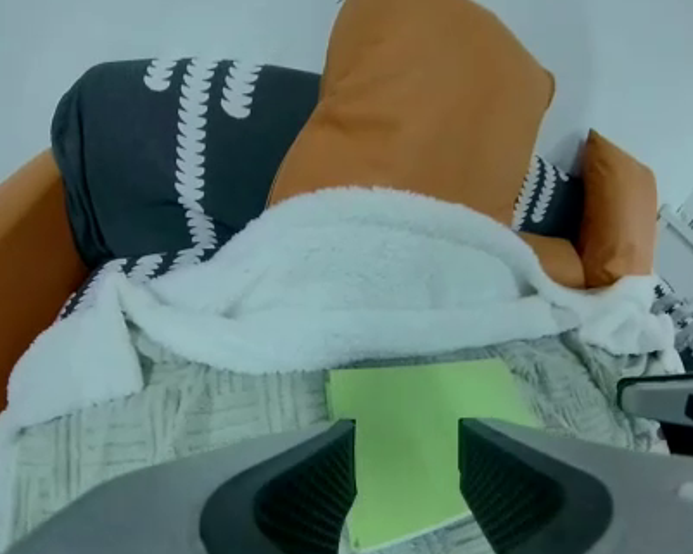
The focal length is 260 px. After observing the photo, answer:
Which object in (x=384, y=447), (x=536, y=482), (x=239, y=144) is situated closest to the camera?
(x=536, y=482)

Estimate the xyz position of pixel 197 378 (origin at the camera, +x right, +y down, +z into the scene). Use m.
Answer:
(-0.155, 0.099, 0.248)

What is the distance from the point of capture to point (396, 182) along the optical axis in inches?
10.43

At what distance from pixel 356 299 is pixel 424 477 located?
186 millimetres

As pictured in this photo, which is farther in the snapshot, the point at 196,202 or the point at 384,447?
the point at 196,202

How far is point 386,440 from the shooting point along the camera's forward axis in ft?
0.682

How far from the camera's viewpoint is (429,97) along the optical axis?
24.5cm

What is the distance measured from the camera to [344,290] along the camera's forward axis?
0.903 ft

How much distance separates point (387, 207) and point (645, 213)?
845 mm

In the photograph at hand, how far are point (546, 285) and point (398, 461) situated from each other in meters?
0.379

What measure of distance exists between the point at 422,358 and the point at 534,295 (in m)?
0.252

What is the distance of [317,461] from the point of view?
80 mm

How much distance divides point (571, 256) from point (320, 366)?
65.0cm

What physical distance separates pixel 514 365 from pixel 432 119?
35.7cm

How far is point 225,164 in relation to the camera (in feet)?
1.267

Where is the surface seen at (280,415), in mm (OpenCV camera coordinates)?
(-68, 132, 238)

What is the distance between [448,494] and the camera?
17.4 cm

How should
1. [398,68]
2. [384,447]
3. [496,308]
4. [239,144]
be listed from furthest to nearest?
1. [239,144]
2. [496,308]
3. [398,68]
4. [384,447]

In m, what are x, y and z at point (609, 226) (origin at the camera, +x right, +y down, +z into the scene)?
(0.653, -0.145, 0.449)

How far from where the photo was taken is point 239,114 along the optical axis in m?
0.359

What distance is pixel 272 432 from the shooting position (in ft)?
0.741

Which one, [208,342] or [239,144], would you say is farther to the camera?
[239,144]

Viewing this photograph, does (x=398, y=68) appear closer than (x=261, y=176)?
Yes
